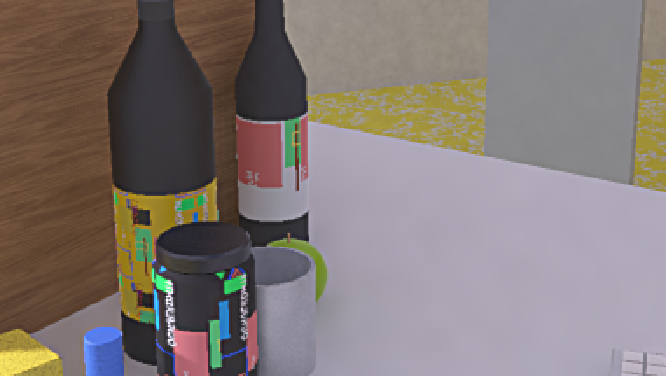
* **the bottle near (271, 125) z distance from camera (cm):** 108.9
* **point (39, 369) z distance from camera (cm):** 84.4
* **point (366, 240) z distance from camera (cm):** 117.9
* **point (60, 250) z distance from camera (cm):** 98.6
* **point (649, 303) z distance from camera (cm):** 103.1
